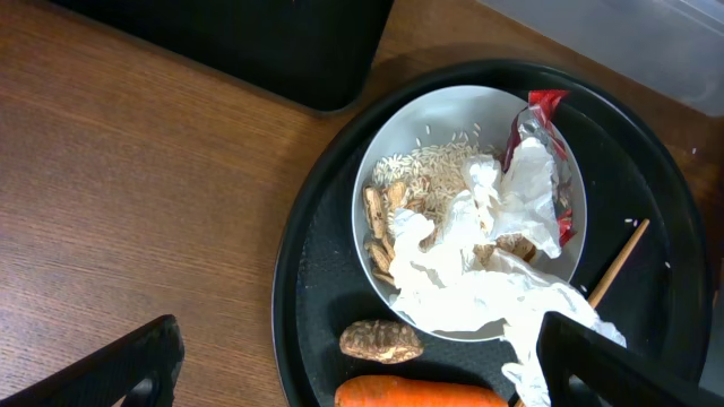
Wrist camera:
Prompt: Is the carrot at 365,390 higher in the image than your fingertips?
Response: No

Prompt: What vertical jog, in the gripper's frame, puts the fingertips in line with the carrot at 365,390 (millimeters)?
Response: Down 155 mm

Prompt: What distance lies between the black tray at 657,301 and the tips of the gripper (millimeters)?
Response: Approx. 351 mm

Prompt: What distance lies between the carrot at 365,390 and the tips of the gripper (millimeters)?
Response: Approx. 185 mm

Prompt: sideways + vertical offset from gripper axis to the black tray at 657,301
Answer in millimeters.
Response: Right 262 mm and down 146 mm

